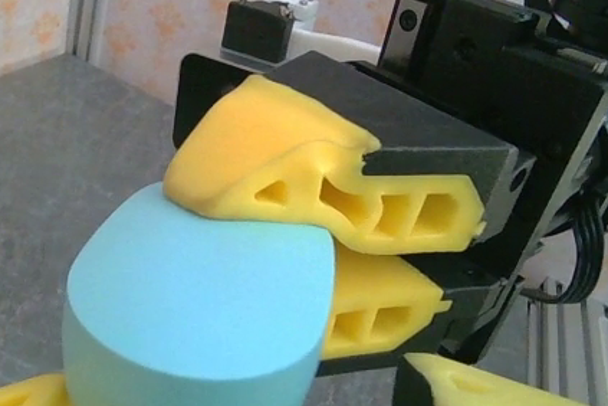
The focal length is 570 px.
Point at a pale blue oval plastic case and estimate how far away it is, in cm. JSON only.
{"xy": [196, 318], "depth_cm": 7.9}
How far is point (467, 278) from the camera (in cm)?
13.6
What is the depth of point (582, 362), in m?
0.60
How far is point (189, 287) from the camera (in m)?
0.08
